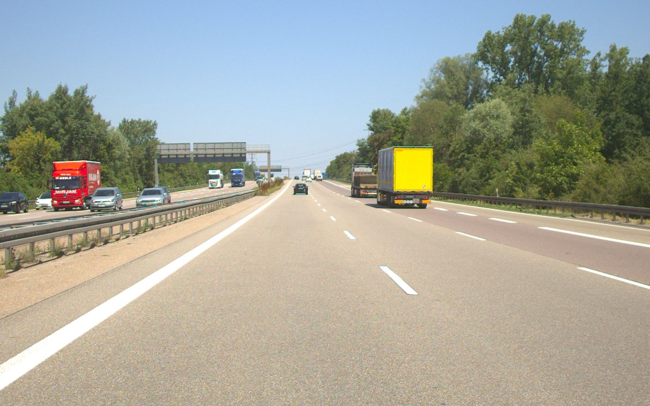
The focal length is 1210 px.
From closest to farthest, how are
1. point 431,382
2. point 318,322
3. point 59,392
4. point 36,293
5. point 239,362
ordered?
point 59,392 < point 431,382 < point 239,362 < point 318,322 < point 36,293

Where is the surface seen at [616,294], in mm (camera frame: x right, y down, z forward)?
(4249, 1322, 17667)

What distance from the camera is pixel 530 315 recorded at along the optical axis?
14.6m

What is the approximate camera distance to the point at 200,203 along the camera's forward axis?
53.2 metres

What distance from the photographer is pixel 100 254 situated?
1027 inches

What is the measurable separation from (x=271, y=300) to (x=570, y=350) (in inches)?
210

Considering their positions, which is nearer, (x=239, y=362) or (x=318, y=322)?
(x=239, y=362)

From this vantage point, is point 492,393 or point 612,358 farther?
point 612,358

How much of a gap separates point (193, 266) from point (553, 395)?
14043 millimetres

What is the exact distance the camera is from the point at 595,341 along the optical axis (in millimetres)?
12236

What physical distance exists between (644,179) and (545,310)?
44.6m

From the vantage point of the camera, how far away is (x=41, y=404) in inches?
331

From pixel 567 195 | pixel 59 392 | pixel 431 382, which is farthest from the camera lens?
pixel 567 195

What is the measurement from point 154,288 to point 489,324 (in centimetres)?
588

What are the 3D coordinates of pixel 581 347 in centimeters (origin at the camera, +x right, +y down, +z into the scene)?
(246, 137, 1163)

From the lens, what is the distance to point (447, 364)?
412 inches

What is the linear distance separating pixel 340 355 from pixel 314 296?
5763 mm

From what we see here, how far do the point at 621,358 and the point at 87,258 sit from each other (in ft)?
51.9

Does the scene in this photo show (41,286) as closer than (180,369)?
No

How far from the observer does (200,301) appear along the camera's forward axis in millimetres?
15690

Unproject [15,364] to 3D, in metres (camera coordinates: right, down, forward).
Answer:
(-2.60, 1.35, 10.17)

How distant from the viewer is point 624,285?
19181 millimetres

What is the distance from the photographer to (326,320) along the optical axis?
13747 millimetres
